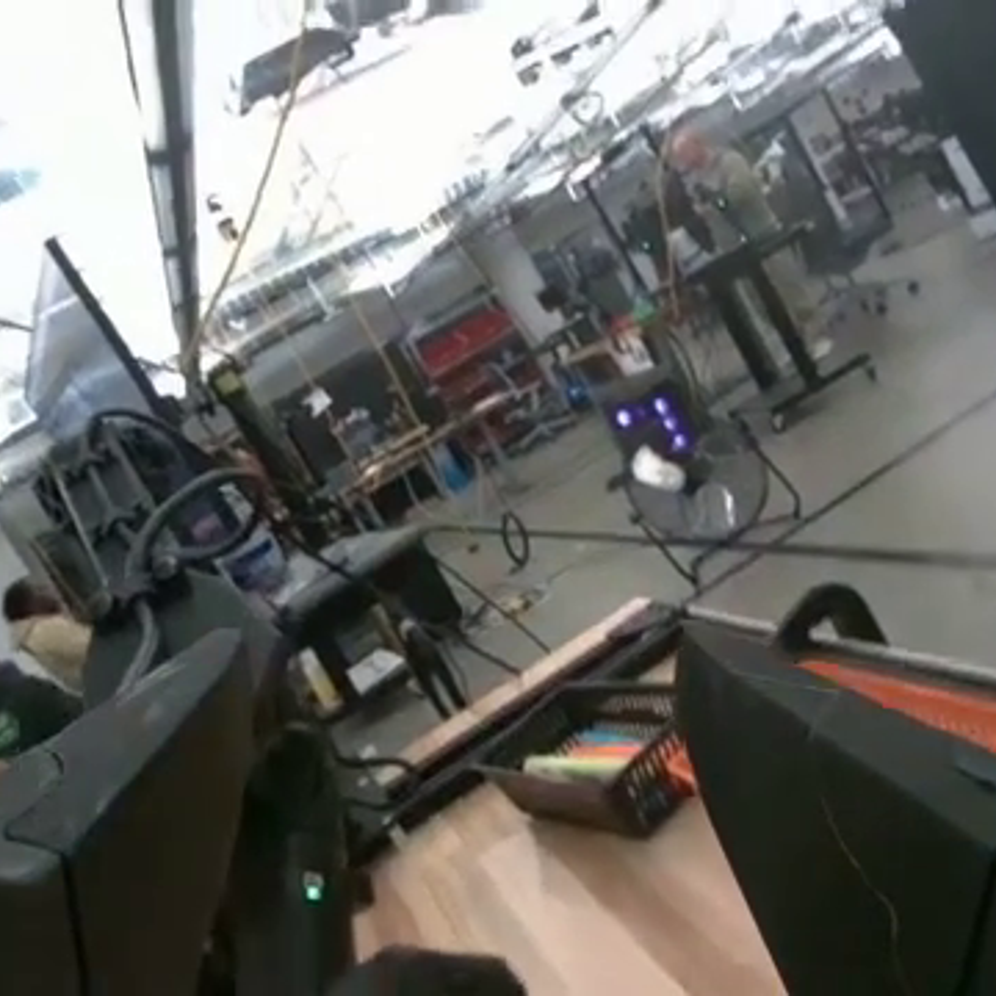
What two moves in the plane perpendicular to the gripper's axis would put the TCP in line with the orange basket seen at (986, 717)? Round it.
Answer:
Right 27 cm, down 18 cm
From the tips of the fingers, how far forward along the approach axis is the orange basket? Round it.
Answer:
~26 cm
